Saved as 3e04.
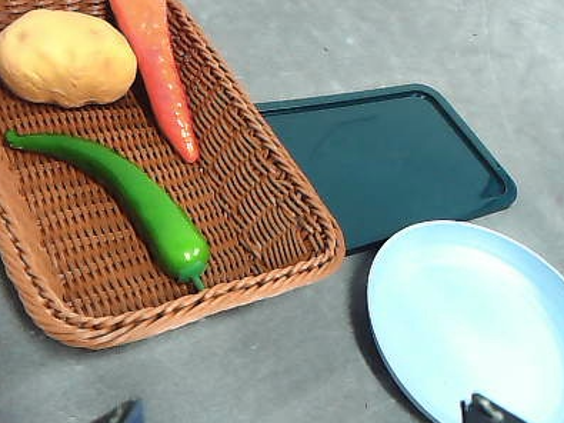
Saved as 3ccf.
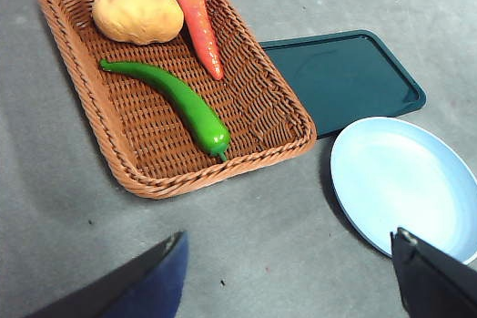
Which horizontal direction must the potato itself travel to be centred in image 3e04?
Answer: Right
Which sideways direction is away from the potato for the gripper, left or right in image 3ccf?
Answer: Right
